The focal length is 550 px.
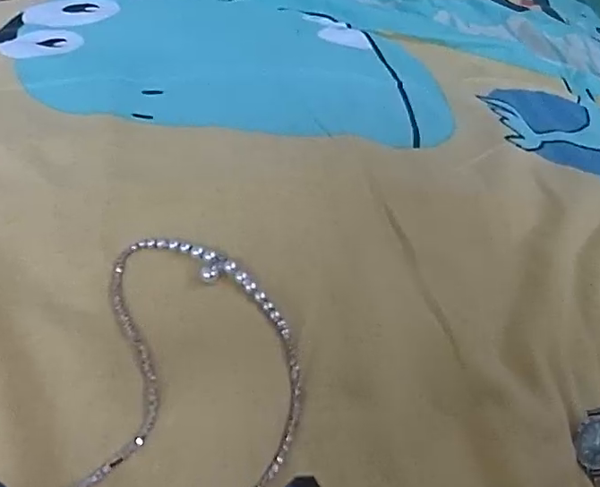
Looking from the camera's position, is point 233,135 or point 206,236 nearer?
point 206,236

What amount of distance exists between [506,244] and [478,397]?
102 mm

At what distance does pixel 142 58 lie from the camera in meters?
0.379

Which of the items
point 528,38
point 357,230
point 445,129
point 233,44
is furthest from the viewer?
point 528,38

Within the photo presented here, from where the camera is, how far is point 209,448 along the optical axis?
17.7 cm

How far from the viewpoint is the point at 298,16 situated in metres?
0.491

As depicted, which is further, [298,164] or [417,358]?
[298,164]

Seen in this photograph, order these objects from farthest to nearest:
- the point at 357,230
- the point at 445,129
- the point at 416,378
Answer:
the point at 445,129 > the point at 357,230 > the point at 416,378

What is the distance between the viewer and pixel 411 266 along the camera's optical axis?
0.844 feet

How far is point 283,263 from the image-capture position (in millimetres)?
243

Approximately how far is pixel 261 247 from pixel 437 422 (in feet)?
0.354

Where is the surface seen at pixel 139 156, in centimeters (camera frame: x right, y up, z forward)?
(-8.4, 4.8, 28.6)

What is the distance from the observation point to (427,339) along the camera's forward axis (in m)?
0.229

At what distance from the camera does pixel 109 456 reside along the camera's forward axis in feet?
0.549

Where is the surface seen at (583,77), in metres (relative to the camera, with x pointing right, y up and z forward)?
(0.322, 0.191, 0.534)

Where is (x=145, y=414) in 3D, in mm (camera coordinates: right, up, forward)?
(-54, -60, 182)

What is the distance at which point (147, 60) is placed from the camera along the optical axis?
0.377m

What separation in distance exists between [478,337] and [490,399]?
0.030 metres

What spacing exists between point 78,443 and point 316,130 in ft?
0.753

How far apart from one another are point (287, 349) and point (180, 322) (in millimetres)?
44

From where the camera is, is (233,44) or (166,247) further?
(233,44)

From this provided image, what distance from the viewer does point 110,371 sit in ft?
0.629

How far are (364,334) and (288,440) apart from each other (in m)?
0.058
